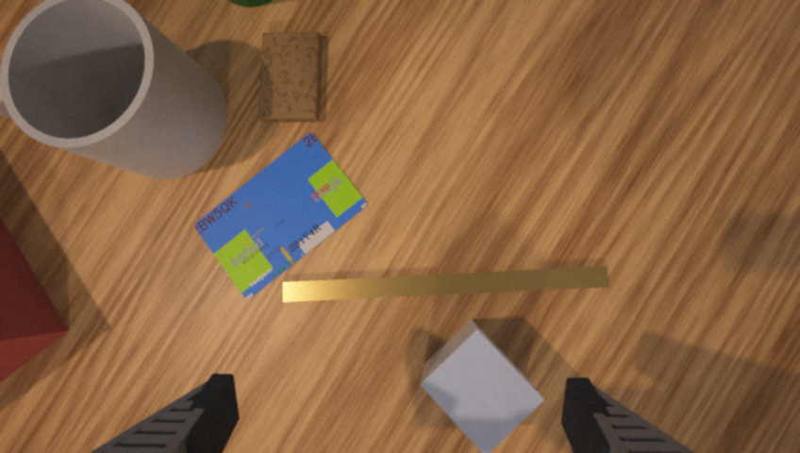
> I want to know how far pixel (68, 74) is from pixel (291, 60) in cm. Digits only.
11.2
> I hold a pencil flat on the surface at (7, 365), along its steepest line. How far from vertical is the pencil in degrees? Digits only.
0
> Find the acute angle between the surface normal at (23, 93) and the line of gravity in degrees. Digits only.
90
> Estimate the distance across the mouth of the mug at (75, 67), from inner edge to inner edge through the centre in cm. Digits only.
6.5
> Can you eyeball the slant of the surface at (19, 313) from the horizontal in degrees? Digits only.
90
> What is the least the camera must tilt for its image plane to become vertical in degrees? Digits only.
82
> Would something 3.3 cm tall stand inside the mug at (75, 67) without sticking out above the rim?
yes
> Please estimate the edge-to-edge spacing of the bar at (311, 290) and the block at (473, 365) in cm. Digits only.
1.4
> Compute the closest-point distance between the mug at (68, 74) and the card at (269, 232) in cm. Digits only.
2.5
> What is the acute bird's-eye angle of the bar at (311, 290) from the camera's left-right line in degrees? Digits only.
3
